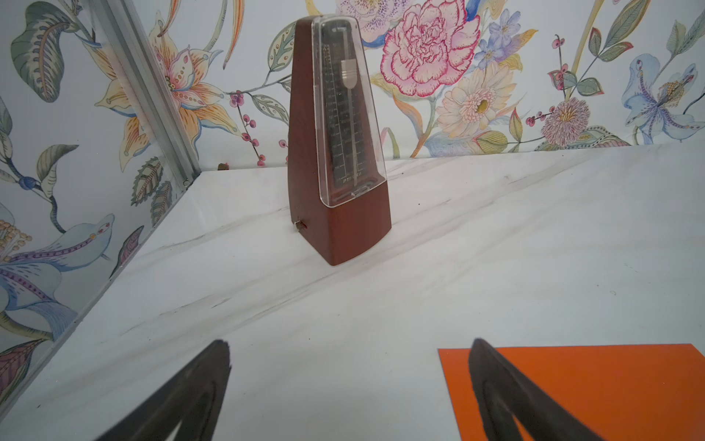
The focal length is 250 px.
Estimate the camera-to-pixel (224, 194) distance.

approx. 38 centimetres

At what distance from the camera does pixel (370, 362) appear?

approx. 19 centimetres

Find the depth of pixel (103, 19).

approx. 33 centimetres

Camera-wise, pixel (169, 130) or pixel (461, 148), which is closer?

pixel (169, 130)

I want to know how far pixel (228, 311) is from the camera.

approx. 23 centimetres

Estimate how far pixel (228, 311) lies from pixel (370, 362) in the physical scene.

approx. 13 centimetres

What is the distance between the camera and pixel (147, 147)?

approx. 39 centimetres

